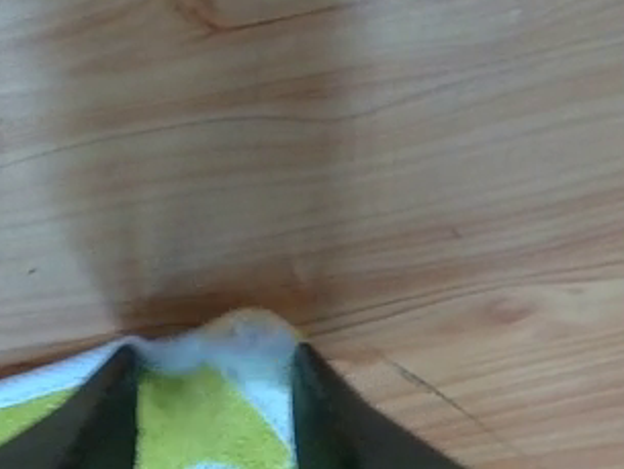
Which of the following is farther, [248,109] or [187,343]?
[187,343]

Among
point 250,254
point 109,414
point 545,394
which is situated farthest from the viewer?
point 545,394

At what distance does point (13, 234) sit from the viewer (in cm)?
12.2

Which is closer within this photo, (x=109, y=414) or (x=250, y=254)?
(x=109, y=414)

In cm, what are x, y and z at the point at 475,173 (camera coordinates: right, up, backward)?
(2.5, 0.9, -12.7)

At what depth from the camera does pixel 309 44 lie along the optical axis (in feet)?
0.35

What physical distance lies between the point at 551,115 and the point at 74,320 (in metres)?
0.09

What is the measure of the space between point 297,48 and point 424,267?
50 mm

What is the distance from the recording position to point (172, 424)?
0.15m

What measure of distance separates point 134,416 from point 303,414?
0.03 meters

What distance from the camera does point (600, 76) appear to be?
0.386 feet

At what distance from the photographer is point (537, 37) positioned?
0.11 meters

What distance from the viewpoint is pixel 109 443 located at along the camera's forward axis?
10.6 cm

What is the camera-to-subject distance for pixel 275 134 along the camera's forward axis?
0.382 ft

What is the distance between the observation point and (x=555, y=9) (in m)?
0.11

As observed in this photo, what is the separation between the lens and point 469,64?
11.3 cm

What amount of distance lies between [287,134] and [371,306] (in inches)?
1.65

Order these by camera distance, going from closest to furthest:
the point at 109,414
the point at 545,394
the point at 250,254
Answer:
the point at 109,414, the point at 250,254, the point at 545,394

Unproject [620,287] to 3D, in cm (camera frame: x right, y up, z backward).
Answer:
(5.6, -1.0, -15.1)

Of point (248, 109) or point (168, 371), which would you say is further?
point (168, 371)

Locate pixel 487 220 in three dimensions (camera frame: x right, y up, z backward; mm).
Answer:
(28, 2, -134)

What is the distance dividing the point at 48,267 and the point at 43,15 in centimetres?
4.5

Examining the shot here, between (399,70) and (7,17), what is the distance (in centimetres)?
5.3
